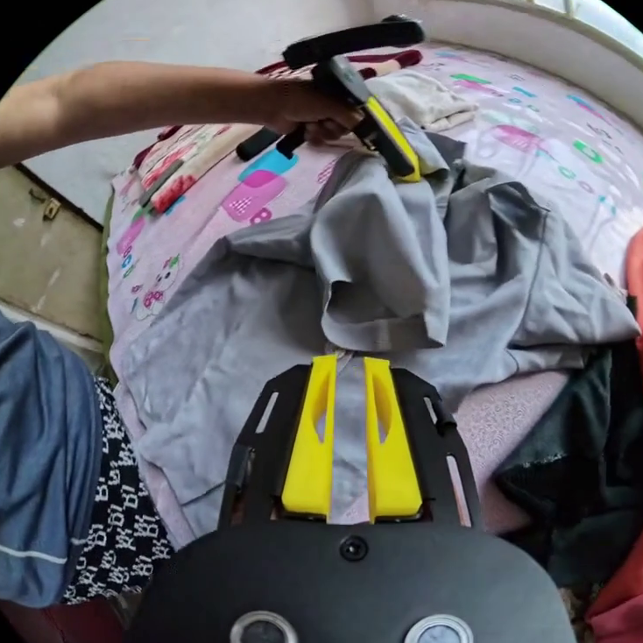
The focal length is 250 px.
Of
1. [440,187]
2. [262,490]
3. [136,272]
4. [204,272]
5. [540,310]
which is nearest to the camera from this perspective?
[262,490]

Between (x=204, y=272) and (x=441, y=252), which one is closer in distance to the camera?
(x=441, y=252)

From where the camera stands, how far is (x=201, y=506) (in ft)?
0.77

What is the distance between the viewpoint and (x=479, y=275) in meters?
0.24

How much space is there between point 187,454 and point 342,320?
0.26 m

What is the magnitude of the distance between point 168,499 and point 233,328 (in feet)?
0.87

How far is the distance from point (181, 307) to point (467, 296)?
42.8cm

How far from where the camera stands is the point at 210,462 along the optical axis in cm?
25.1

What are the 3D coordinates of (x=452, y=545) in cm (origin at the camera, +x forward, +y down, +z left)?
(3.4, 4.8, -2.8)

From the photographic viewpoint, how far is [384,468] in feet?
0.20

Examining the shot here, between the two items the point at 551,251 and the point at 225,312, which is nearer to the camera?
the point at 551,251

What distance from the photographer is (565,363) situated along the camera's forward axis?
180mm

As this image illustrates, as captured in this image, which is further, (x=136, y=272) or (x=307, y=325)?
(x=136, y=272)

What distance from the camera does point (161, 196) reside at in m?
0.58

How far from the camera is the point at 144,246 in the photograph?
0.57 meters

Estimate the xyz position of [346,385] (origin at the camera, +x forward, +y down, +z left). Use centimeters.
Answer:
(24.3, 6.5, -2.5)

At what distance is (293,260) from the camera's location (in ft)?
1.05

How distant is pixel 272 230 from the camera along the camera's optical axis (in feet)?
1.07

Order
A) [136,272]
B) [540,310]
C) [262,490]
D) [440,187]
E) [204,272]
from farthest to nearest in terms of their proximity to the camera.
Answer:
1. [136,272]
2. [204,272]
3. [440,187]
4. [540,310]
5. [262,490]

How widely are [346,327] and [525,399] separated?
0.680 feet

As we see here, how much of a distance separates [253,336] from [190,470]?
0.20 metres

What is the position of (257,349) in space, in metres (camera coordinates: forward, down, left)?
(0.293, 0.033, 0.078)

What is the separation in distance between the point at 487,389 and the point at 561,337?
9.8 centimetres
